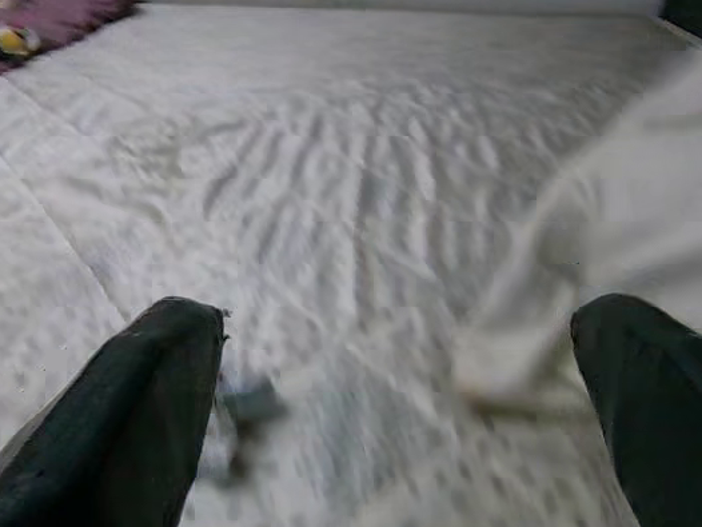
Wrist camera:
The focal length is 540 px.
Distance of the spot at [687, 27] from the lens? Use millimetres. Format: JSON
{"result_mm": 1107}
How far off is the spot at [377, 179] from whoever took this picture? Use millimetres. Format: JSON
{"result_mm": 553}
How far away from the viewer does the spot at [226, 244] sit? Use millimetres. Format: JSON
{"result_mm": 452}
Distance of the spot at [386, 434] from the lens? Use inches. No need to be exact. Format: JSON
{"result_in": 11}
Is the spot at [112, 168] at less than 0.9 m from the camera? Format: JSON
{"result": true}
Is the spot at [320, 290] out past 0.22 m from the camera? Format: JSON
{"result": true}
